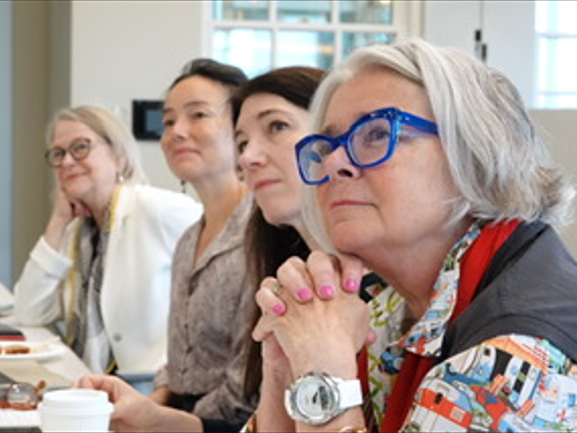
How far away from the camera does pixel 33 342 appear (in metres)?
3.30

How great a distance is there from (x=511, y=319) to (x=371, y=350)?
410mm

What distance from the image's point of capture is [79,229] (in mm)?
3920

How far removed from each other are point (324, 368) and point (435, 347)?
142 millimetres

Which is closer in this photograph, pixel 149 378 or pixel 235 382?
pixel 235 382

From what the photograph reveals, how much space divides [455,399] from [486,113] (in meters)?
0.37

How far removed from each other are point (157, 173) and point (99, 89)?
0.45 meters

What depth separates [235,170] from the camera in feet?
9.76

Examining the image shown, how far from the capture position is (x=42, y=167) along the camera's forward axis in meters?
6.01

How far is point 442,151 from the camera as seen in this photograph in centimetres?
138

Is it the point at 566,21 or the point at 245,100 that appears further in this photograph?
the point at 566,21

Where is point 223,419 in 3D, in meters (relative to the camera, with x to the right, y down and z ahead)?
(-0.14, 0.42, 2.45)

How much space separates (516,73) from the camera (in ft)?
17.5

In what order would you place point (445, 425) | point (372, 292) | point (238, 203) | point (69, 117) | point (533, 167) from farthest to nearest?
point (69, 117) → point (238, 203) → point (372, 292) → point (533, 167) → point (445, 425)

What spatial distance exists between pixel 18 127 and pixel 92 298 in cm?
252

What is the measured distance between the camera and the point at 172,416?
2.34 m

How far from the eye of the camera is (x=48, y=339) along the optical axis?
3.47m

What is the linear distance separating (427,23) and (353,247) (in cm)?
402

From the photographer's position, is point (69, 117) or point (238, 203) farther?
point (69, 117)

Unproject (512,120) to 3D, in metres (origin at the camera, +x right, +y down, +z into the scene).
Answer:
(0.27, -0.11, 1.40)

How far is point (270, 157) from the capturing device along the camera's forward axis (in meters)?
2.33

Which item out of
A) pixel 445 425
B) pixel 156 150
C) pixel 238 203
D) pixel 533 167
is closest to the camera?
pixel 445 425

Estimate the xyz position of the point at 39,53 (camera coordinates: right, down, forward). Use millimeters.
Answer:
(-1271, -830, 6001)
